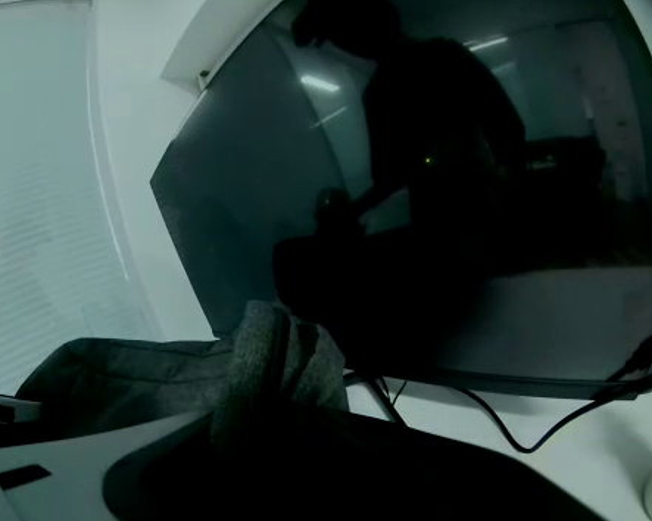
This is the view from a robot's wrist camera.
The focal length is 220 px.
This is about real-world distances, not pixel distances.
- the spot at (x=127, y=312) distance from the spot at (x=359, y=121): 672 mm
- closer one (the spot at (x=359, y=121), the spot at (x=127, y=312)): the spot at (x=359, y=121)
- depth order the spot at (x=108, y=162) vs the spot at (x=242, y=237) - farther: the spot at (x=108, y=162)
